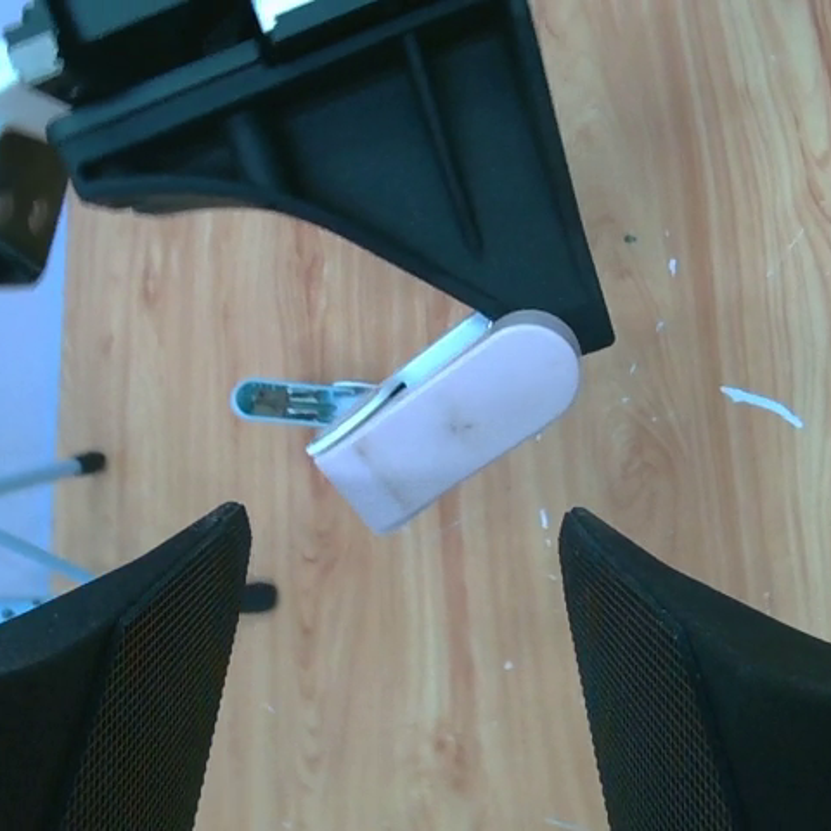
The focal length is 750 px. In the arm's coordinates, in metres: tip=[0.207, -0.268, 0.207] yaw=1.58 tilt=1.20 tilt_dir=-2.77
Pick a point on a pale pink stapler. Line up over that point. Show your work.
Pale pink stapler: at (416, 431)
Where the gripper would land: (738, 546)
Error right in the image ≈ -0.002 m
Error up in the image ≈ 0.018 m
Image right, in the arm's axes = (cos(yaw), sin(yaw)) = (cos(1.58), sin(1.58)) = (-0.009, 1.000)
Image up, in the arm's axes = (-sin(yaw), cos(yaw)) = (-1.000, -0.009)
Move = error right × image right + error up × image up = -0.002 × (-0.009, 1.000) + 0.018 × (-1.000, -0.009) = (-0.018, -0.002) m
Target = tip + move = (0.207, -0.268) + (-0.018, -0.002) = (0.189, -0.270) m
Length of the move = √((-0.018)² + (-0.002)²) = 0.018 m
Lined up already (within 0.02 m)? 0.018 < 0.02, so yes
